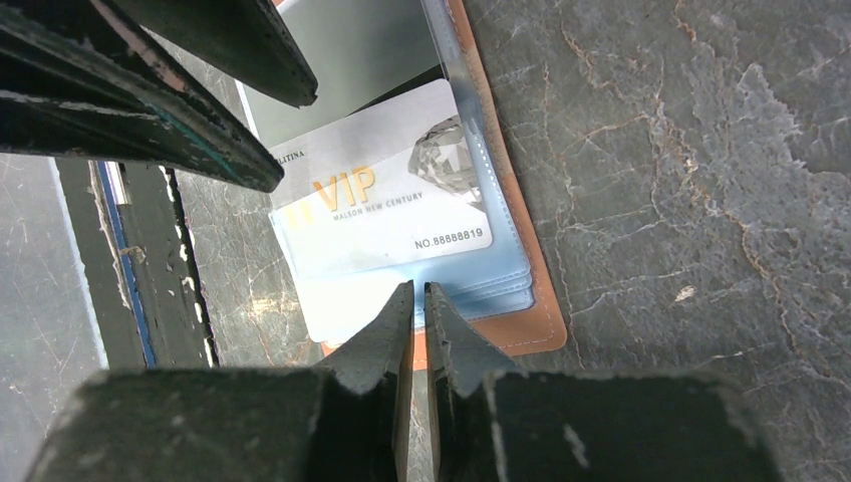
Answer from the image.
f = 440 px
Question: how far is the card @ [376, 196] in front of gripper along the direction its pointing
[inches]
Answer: 1.1 inches.

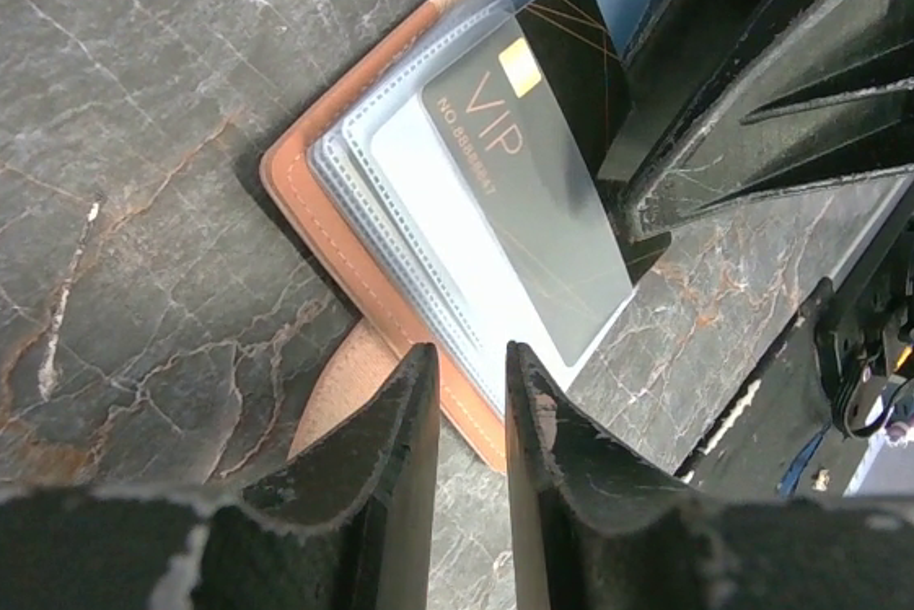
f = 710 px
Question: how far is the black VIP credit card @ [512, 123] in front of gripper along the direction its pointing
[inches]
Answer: 1.9 inches.

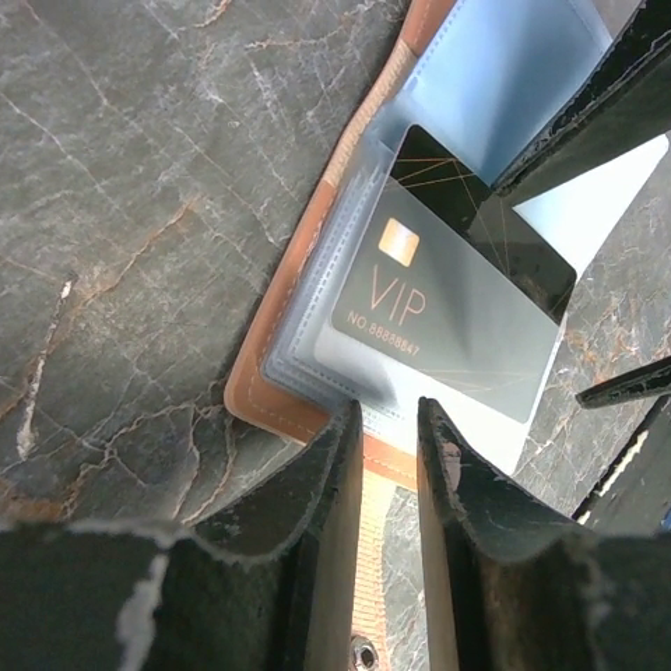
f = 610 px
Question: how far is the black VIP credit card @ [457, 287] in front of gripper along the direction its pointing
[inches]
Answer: 1.3 inches.

